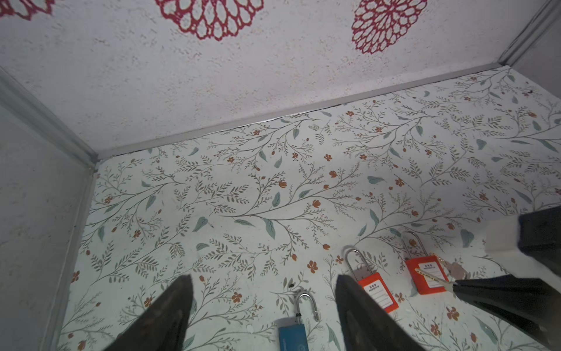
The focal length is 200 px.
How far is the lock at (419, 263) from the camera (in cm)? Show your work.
True size ≈ 4.6 cm
Edges: (408, 269), (436, 256)
Size in pixels = √((436 - 408)² + (269 - 256)²) = 31 px
Distance from the camera = focal length · true size / size in pixels = 200 · 4.6 / 31 = 29.7 cm
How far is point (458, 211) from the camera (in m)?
0.352
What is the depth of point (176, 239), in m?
0.352
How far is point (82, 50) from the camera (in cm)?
33.3
